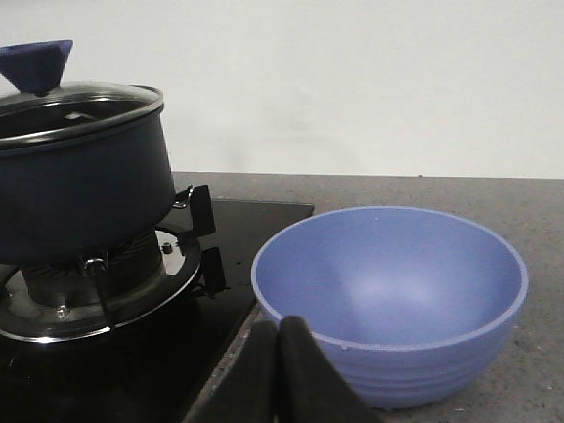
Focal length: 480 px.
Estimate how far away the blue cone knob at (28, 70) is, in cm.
33.3
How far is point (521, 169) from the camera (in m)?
0.535
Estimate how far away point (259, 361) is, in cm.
9.1
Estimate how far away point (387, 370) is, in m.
0.228
